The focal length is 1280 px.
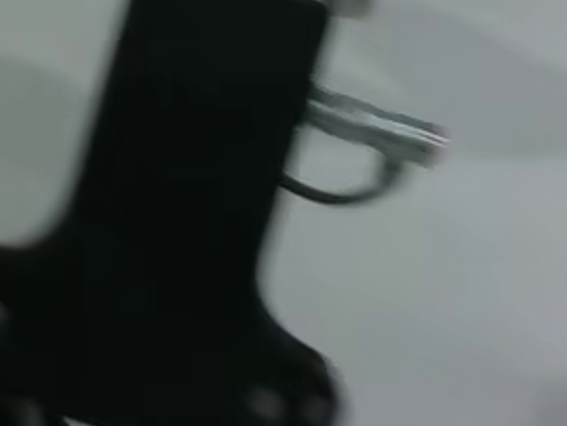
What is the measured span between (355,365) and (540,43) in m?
0.282

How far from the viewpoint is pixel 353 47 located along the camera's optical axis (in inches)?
23.49

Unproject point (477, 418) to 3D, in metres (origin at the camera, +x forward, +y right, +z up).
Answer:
(0.422, 0.060, -0.064)

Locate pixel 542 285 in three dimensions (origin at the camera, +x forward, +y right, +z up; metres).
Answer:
(0.489, 0.093, -0.026)

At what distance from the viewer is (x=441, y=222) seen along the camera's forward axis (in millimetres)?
504

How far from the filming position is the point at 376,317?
447 millimetres

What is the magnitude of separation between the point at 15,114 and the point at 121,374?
0.803ft

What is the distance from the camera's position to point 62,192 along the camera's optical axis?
0.453m

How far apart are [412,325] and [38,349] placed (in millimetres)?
215

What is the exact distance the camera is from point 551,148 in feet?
1.875

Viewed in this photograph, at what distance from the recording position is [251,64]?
258 millimetres

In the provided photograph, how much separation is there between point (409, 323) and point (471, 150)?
125mm

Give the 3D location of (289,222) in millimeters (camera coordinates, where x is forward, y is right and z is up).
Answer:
(477, 2, -3)

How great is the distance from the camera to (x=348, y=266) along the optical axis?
1.528 ft

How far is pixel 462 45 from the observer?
627 mm

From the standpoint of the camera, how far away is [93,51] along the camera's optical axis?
53.4 cm
